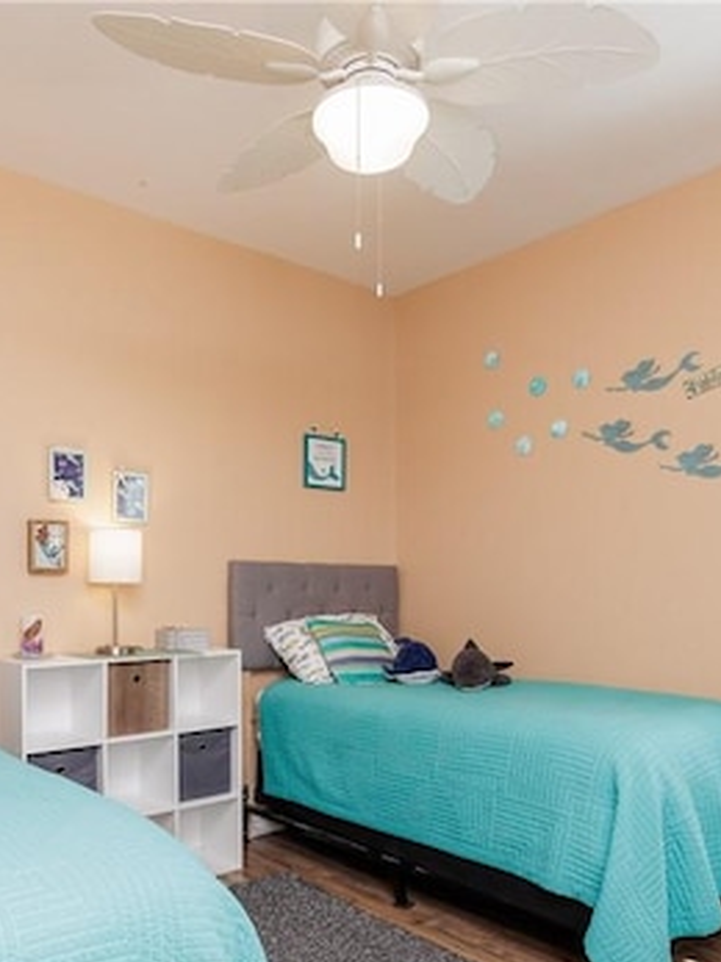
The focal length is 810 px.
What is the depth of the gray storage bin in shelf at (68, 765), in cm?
290.4
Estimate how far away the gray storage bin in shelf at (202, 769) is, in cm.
322.7
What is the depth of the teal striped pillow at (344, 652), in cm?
361.3
